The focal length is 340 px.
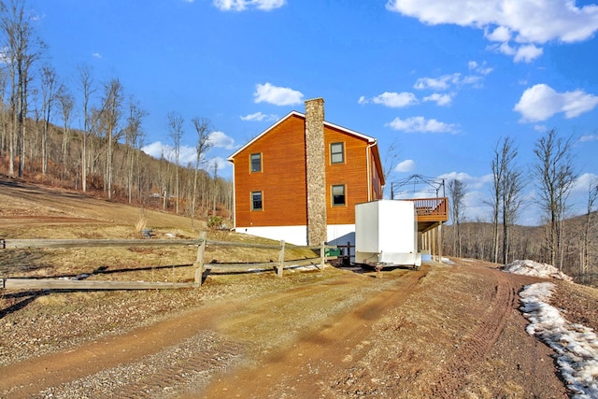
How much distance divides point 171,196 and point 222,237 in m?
54.3

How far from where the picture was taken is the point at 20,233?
34.9 feet

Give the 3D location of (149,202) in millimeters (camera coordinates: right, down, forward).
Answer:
(-22366, 418, 51000)

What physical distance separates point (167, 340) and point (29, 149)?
2460 inches

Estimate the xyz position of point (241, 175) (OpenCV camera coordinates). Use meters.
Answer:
(-4.54, -1.92, 27.00)

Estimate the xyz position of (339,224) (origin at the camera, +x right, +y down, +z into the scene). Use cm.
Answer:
(281, 174, 2364)

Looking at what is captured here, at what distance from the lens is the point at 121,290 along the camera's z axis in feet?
24.7

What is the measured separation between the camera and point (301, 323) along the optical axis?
6539mm

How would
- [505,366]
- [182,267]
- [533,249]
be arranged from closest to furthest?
[505,366]
[182,267]
[533,249]

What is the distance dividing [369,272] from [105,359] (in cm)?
1305

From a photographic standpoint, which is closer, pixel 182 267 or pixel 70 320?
pixel 70 320

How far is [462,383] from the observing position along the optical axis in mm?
4348

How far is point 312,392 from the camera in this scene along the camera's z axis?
12.7 feet

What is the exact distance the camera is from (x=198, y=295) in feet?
26.6

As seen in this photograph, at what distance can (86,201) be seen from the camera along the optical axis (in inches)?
1084

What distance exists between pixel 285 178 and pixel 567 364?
2100 cm

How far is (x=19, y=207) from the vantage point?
677 inches

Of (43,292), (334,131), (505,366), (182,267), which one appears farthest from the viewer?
(334,131)

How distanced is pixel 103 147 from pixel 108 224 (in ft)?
142

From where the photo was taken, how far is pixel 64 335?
17.3 ft

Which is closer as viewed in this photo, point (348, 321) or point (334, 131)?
point (348, 321)

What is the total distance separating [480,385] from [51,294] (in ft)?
24.3
